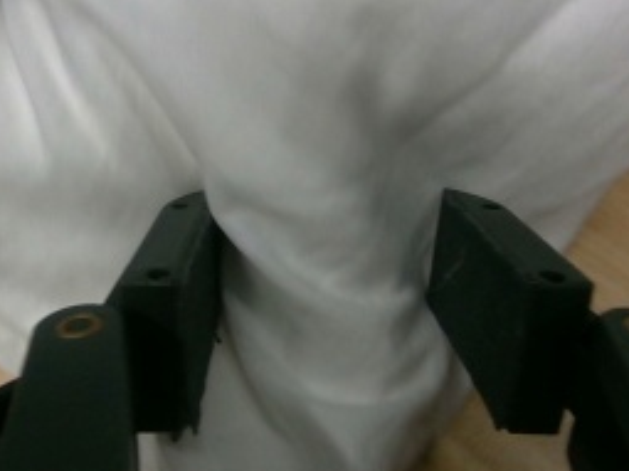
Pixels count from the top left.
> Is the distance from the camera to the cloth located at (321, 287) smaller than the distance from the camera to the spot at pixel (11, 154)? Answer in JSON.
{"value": true}
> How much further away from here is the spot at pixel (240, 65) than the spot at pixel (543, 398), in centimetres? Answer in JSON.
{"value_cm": 4}
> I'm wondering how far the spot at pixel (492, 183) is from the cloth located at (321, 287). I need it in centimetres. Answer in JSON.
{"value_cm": 4}
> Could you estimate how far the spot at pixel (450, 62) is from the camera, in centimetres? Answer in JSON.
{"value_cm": 11}
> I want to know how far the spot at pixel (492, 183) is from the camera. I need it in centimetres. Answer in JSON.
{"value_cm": 11}
